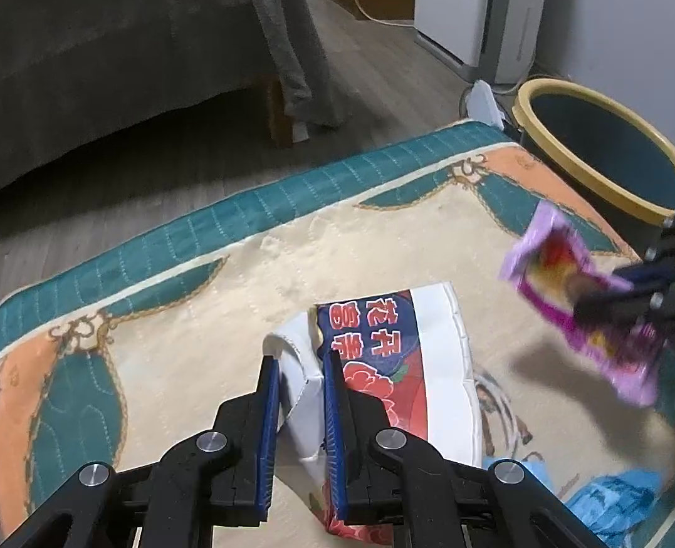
**Question:** From where this photo was taken, how far away is the patterned rug at (x=190, y=297)? Tell me briefly.
**Answer:** Approximately 0.236 metres.

**Question:** Find how much deeper the point at (x=435, y=172) is than the point at (x=225, y=423) in this image. Tell me briefly.
**Answer:** By about 0.222 metres.

**Question:** Please verify whether the lens is less than 0.16 metres from the point at (x=348, y=401).
**Answer:** Yes.

**Question:** If I'm looking through this camera, how far away is the point at (x=397, y=449)? Answer in a sentence.
**Answer:** It's about 0.072 metres away.

**Question:** What depth does the camera see the point at (x=197, y=108) at? Tell me briefly.
**Answer:** Looks like 0.838 metres.

**Question:** What distance is the point at (x=193, y=342) from the camera at? Answer in a sentence.
**Answer:** That's 0.221 metres.

